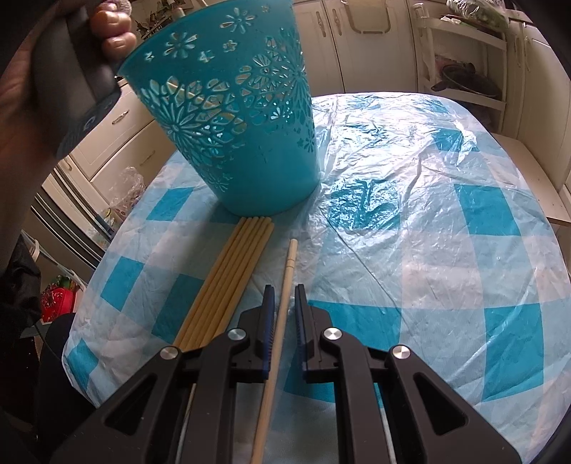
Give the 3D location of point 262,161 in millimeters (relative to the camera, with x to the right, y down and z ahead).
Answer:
(-16, -54, 144)

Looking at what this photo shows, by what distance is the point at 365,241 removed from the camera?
0.143m

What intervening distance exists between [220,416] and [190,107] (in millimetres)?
138

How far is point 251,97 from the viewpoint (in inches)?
4.17

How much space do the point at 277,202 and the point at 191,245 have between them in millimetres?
88

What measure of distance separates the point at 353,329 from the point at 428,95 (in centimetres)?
40.4

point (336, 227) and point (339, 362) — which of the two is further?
point (336, 227)

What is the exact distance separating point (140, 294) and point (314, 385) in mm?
168

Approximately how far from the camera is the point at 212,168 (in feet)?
0.474

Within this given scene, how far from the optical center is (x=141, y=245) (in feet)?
0.680

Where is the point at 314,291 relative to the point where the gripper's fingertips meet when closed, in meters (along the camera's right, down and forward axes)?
(0.017, -0.005, 0.003)

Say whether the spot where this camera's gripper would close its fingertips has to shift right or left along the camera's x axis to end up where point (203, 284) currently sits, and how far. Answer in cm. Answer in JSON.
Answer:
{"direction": "left", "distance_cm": 6.2}

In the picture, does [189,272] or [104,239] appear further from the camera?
[104,239]

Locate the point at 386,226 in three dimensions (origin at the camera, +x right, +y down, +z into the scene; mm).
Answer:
(73, -9, 146)

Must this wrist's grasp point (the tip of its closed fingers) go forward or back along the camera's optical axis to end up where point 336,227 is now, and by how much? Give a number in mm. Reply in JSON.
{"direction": "forward", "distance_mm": 28}

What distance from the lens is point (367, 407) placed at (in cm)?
4.2

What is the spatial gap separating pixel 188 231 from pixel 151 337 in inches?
4.18

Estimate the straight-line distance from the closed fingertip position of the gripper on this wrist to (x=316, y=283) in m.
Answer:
0.021

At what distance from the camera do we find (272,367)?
105 mm

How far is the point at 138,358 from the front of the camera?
13.0 centimetres

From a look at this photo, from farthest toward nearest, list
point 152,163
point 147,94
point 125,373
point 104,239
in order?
point 152,163
point 104,239
point 125,373
point 147,94

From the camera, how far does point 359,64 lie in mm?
727

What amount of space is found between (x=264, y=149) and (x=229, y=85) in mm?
51

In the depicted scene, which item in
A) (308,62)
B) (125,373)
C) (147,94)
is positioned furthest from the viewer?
(308,62)

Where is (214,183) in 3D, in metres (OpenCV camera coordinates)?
(-0.055, -0.044, 0.161)

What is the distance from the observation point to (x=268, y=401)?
0.092 m

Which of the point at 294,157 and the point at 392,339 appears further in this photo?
the point at 294,157
